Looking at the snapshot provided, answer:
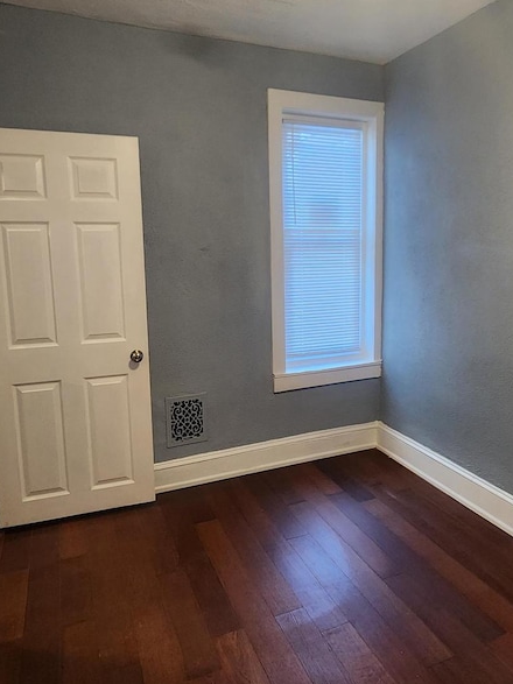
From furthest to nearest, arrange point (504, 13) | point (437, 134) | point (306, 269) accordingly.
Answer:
point (306, 269)
point (437, 134)
point (504, 13)

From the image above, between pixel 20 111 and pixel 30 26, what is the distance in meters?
0.42

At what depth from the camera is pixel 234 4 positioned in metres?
2.37

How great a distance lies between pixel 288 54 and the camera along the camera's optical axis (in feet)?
9.67

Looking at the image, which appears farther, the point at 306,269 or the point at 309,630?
the point at 306,269

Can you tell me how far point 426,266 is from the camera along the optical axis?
2979mm

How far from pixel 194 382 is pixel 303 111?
1823mm

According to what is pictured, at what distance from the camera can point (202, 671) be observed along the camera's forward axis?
5.93ft

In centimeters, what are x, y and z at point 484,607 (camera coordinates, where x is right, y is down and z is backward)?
(93, 108, -201)

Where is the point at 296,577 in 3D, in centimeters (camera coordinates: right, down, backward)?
(19, 105, -227)

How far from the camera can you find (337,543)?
98.4 inches

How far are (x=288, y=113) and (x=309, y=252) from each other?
0.88 meters

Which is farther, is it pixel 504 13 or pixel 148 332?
pixel 148 332

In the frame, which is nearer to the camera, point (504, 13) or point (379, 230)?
point (504, 13)

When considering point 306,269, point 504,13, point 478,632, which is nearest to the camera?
point 478,632

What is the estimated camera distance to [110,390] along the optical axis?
2816mm

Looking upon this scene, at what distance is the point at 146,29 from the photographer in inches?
105

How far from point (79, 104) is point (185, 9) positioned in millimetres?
724

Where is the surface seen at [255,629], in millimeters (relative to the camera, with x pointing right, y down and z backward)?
(5, 1106, -1976)

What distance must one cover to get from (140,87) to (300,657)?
2.78 m

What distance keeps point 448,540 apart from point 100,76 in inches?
117

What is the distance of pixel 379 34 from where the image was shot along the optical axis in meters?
2.70

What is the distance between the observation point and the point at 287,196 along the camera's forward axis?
315 centimetres
